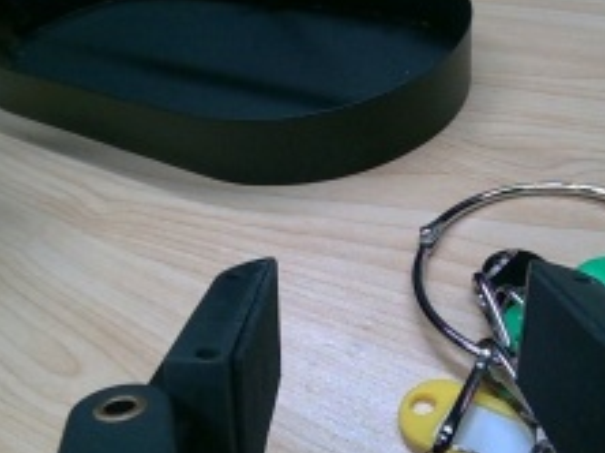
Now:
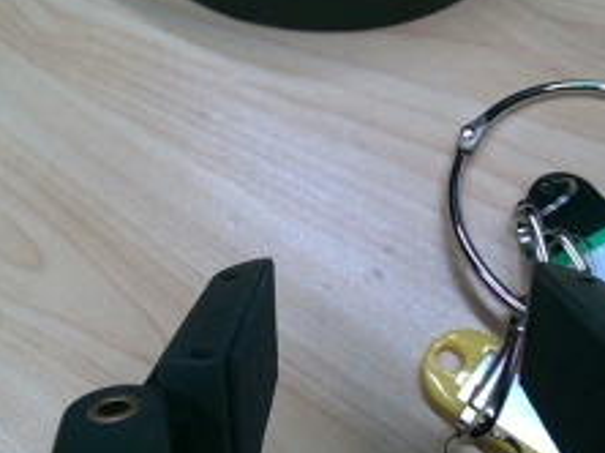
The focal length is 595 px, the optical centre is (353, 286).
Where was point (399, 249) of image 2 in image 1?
[375, 326]
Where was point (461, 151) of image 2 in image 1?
[423, 246]
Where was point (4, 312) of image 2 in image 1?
[44, 410]
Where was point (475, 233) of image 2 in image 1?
[440, 306]
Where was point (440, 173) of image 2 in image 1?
[407, 266]
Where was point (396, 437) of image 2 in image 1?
out of view
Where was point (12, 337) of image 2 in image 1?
[48, 428]
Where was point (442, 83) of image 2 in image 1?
[406, 203]
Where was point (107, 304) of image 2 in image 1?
hidden
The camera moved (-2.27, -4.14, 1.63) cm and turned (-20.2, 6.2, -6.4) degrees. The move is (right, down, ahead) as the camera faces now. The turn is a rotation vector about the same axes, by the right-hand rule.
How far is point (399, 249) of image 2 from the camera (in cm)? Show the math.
Match in image 1: (375, 326)
Lens distortion: small
Corrected for the turn = (375, 326) rotated by (20.2, -6.2, 6.4) degrees = (317, 110)
Parallax in y = 110 - 249 = -139 px
Pixels from centre = 110 - 286 = -176 px
Depth = (focal length × move down - pixels from centre × move ahead) / parallax = (595 × (-4.14) - (-176) × 1.63) / (-139) = (-2463.3 - (-286.88)) / (-139) = -2176.42 / (-139) = 15.7 cm
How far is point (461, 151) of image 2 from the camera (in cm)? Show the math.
Match in image 1: (423, 246)
Lens distortion: small
Corrected for the turn = (423, 246) rotated by (20.2, -6.2, 6.4) degrees = (378, 27)
Parallax in y = 27 - 151 = -124 px
Pixels from centre = 27 - 286 = -259 px
Depth = (focal length × move down - pixels from centre × move ahead) / parallax = (595 × (-4.14) - (-259) × 1.63) / (-124) = (-2463.3 - (-422.17)) / (-124) = -2041.13 / (-124) = 16.5 cm
